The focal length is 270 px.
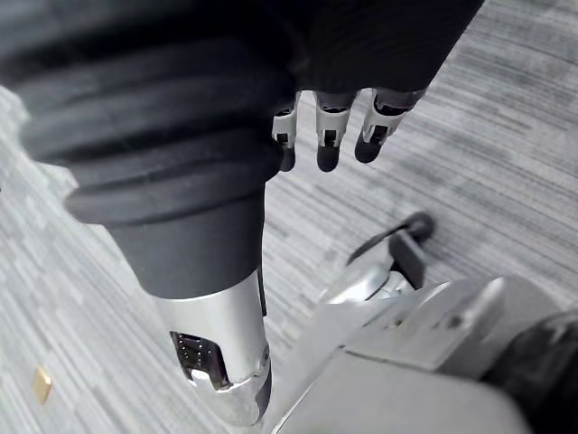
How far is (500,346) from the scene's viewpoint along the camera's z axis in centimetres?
10.1

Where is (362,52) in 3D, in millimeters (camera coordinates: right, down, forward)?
(20, -42, 66)

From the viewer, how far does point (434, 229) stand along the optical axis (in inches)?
22.00

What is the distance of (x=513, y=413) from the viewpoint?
8.0cm

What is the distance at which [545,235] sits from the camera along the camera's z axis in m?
0.484

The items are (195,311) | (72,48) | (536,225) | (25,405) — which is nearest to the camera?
(72,48)

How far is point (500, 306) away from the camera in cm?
11.3

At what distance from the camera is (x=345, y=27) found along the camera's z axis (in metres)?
0.058

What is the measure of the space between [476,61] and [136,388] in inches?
48.92

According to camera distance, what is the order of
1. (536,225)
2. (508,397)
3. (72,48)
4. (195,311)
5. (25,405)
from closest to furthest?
(72,48), (195,311), (508,397), (536,225), (25,405)

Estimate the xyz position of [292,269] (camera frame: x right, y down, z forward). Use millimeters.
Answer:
(26, 106, 681)

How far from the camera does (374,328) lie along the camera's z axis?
15.6cm

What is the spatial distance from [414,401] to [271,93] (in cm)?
11.0

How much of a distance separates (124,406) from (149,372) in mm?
161

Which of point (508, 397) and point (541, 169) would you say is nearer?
point (508, 397)

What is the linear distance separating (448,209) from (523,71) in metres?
0.296

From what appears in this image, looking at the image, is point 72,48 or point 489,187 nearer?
point 72,48

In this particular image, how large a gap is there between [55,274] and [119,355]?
515 millimetres

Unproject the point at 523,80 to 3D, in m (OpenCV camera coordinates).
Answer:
(0.464, -0.283, 0.520)

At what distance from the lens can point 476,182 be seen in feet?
1.762

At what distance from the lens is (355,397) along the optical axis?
11.7 cm

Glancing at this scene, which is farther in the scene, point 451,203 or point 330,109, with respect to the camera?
point 451,203

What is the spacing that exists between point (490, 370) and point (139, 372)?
102.1 centimetres
